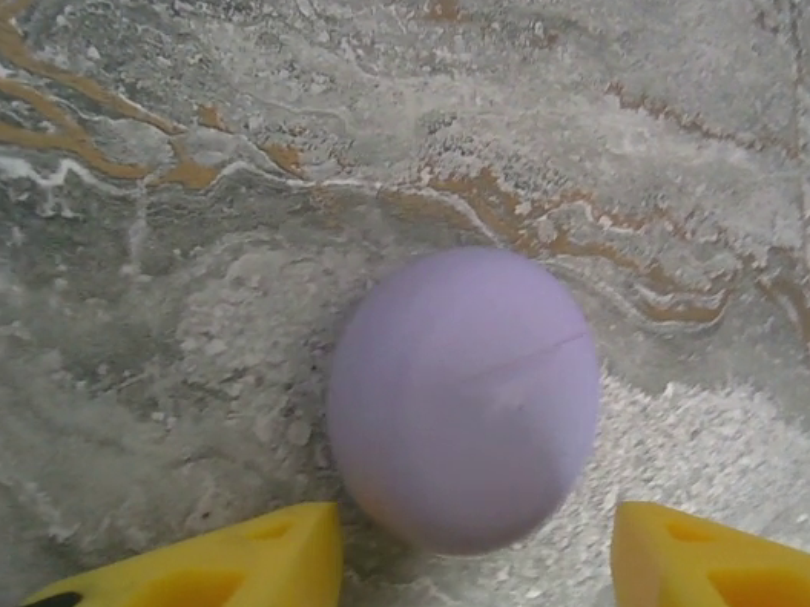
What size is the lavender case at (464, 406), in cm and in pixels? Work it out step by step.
Physical size: about 4.8 cm
Edges: (464, 249), (464, 554)
Apparent size = 554 - 249 = 305 px
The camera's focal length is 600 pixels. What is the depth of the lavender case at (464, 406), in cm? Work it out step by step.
Depth = focal length * physical size / apparent size = 600 * 4.8 / 305 = 9.4 cm
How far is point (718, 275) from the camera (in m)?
0.154
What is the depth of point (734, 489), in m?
0.147
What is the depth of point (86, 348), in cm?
8.5
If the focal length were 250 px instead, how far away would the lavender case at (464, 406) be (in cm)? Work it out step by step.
Depth = focal length * physical size / apparent size = 250 * 4.8 / 305 = 3.9 cm
